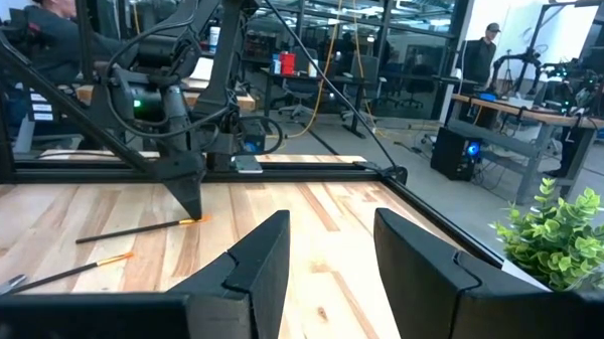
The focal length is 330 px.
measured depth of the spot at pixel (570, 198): 3071 mm
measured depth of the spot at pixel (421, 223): 590 mm
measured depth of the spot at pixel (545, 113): 2823 mm
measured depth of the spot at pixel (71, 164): 626 mm
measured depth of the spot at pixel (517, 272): 356 mm
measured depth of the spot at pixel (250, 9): 600 mm
